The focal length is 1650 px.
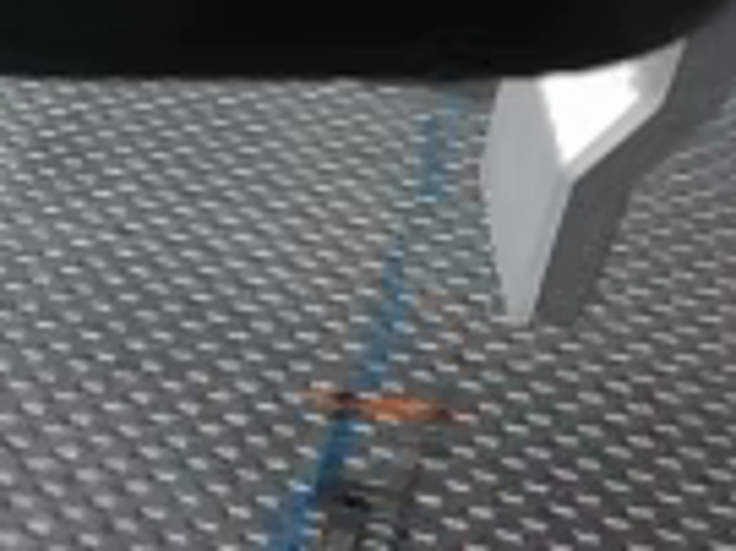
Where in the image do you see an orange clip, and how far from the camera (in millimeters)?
(389, 406), 667 millimeters

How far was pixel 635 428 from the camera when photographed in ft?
2.325

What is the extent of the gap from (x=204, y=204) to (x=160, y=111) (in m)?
0.079

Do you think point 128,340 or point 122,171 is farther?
point 122,171

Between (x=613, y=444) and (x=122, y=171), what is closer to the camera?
(x=613, y=444)

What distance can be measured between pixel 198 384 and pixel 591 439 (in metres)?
0.160

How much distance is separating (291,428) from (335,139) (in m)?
0.212

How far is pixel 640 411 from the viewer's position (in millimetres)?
718

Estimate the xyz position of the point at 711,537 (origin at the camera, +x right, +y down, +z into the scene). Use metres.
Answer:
(0.128, 0.099, 0.668)

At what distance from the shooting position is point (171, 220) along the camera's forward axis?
0.767 m

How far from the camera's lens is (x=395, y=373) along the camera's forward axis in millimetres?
709

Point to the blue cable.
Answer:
[335, 455]

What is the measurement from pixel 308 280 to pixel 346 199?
0.069 meters

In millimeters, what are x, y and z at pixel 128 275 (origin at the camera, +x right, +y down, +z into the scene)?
(-106, 0, 731)

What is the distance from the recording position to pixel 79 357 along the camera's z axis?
68.3 cm

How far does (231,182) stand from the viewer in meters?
0.798

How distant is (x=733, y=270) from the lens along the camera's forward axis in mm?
807

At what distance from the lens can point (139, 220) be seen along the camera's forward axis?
763 millimetres

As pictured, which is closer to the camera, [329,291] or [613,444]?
[613,444]
